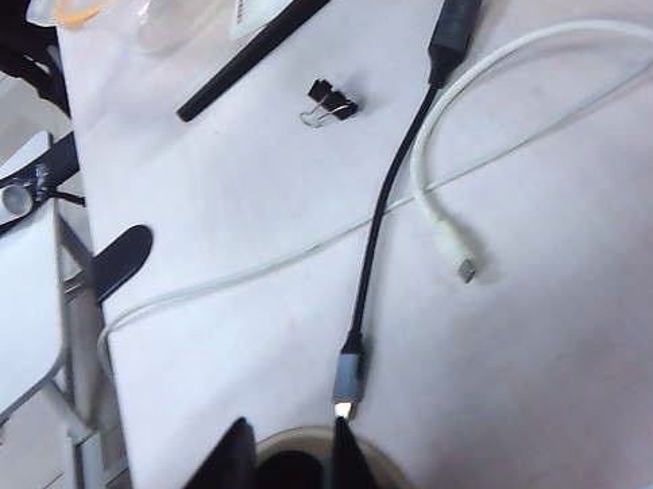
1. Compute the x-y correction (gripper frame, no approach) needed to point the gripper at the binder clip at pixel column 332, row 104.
8 millimetres left, then 60 millimetres down
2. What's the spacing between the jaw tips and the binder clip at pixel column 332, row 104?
265 millimetres
